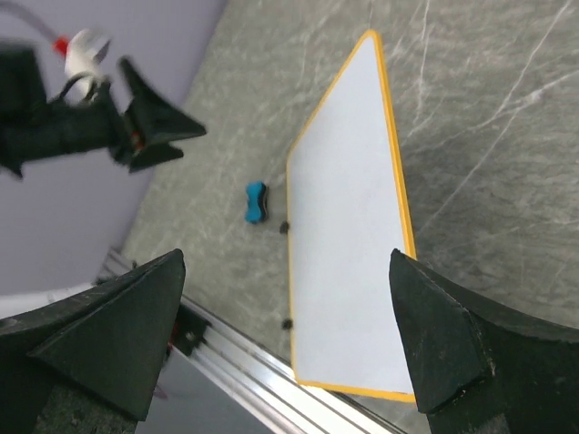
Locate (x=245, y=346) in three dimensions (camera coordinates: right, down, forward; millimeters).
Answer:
(-70, 205, 567)

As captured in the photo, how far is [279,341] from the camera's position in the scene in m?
0.536

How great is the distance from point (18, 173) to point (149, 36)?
1.889 feet

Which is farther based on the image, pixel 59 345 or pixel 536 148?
pixel 536 148

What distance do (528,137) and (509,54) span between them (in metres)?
0.127

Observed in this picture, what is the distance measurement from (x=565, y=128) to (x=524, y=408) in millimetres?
458

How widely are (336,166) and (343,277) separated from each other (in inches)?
4.96

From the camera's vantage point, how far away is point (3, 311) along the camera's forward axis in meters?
0.734

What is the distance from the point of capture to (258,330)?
1.847ft

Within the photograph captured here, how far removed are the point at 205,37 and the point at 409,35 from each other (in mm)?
575

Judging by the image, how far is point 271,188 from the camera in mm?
634

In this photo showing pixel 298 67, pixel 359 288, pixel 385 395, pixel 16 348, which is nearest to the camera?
pixel 16 348

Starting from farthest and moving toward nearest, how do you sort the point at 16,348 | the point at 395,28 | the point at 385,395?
the point at 395,28
the point at 385,395
the point at 16,348

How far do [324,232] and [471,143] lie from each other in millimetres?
229

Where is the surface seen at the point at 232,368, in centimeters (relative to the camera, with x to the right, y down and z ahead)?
(-9.0, 24.1, 56.8)

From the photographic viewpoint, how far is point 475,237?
1.380 ft

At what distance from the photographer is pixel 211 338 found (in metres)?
0.613

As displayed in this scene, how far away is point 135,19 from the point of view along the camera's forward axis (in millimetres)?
791

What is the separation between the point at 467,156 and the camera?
0.454 metres

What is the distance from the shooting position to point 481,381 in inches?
2.82

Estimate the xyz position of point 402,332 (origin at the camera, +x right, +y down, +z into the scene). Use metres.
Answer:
(0.041, 0.042, 0.128)

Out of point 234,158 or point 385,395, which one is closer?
point 385,395

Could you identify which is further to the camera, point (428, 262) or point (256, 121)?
point (256, 121)
